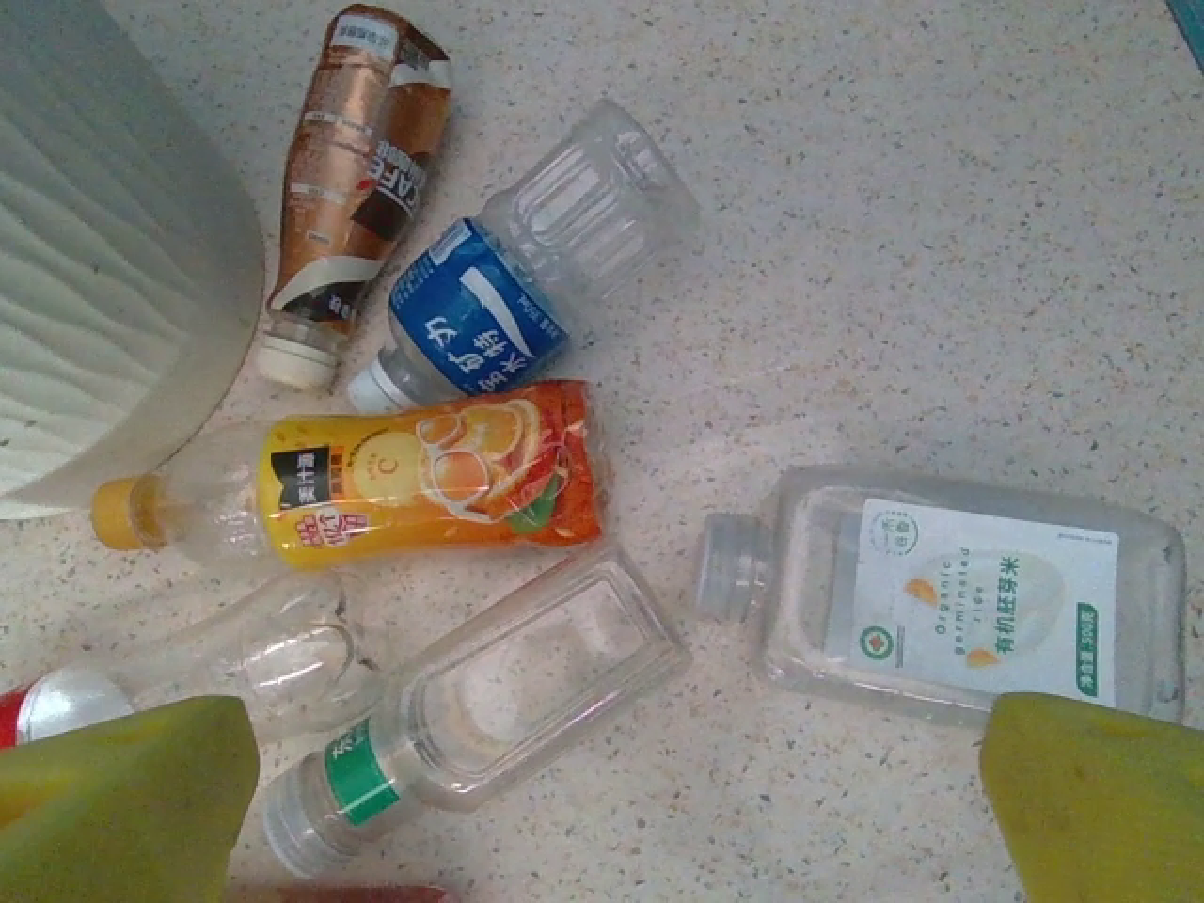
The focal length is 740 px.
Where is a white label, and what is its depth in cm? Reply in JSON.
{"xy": [984, 602], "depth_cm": 25.0}
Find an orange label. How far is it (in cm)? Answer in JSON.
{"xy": [495, 469], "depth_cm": 26.4}
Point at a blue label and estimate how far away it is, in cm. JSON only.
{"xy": [458, 301], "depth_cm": 28.0}
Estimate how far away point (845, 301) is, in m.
0.332
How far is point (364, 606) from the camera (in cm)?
31.1
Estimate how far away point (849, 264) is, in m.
0.336
